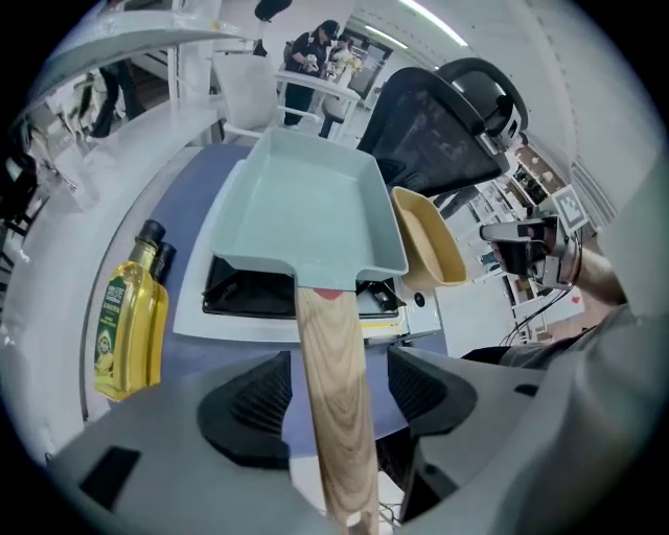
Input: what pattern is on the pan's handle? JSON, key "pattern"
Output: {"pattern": "wood grain"}
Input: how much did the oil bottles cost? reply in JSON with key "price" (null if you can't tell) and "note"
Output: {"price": null, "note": "can't tell the price from the photo"}
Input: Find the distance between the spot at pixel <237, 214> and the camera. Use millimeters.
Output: Approximately 123 millimeters
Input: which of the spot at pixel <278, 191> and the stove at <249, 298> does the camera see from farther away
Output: The spot at pixel <278, 191>
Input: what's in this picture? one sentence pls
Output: A gripper's view of a pale green square pan with a long handle over a white and black appliance, with bottles of yellow oil on the left, a tan dish on the right, and chairs and people in the room behind.
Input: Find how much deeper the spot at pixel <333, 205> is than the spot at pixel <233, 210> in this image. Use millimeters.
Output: Approximately 76 millimeters
